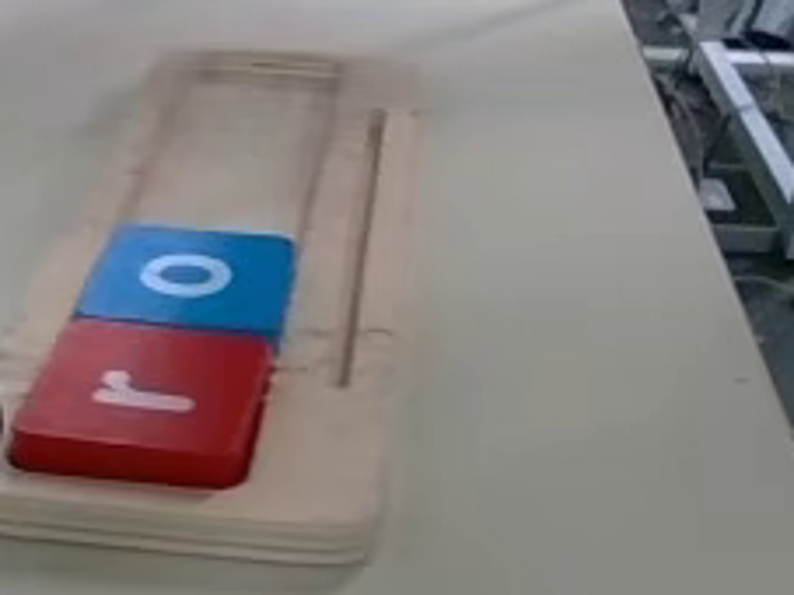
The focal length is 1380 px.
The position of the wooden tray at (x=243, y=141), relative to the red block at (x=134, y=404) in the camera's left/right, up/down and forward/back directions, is 0.7 cm to the right, 4.9 cm up and 8.9 cm forward.
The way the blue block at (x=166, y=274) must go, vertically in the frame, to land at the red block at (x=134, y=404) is down.
